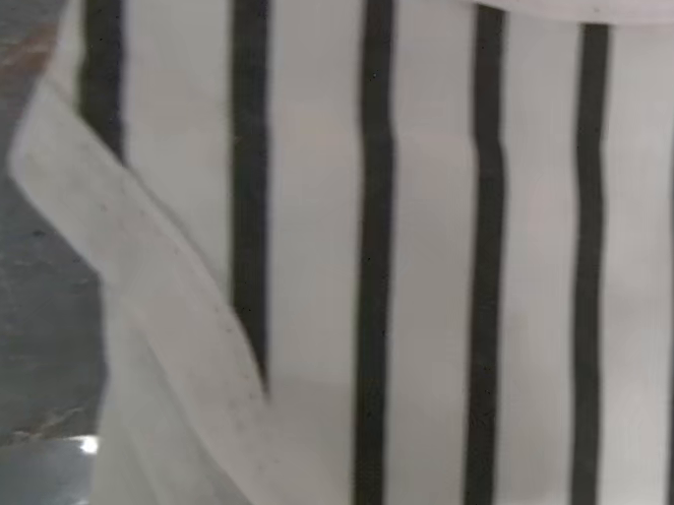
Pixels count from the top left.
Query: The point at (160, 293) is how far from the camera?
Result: The camera is 12.9 cm from the point at (160, 293).
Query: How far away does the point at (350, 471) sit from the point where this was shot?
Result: It's about 12.3 cm away.
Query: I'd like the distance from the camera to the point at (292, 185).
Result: Depth: 12.7 cm.
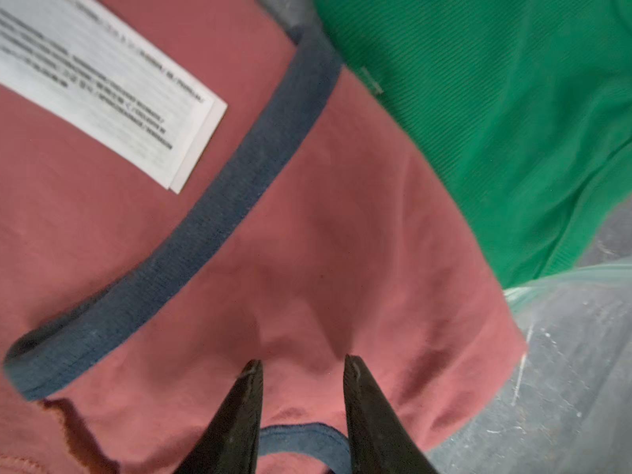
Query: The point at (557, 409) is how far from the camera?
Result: The camera is 19.9 cm from the point at (557, 409).
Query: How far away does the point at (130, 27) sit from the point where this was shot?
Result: It's about 6.9 cm away.
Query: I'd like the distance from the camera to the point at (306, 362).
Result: Depth: 10.1 cm.
